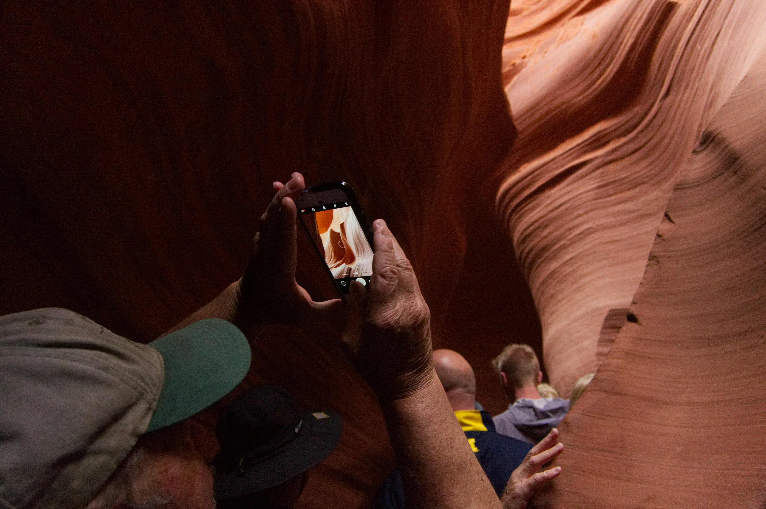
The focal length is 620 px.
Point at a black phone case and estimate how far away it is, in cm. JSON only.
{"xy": [356, 213], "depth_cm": 70.1}
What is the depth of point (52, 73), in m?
0.770
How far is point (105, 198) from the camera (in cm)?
89.1
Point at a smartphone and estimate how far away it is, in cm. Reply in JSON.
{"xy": [338, 232], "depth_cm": 74.2}
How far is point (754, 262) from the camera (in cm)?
65.8
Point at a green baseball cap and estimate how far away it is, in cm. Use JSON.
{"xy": [198, 369], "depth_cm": 56.9}
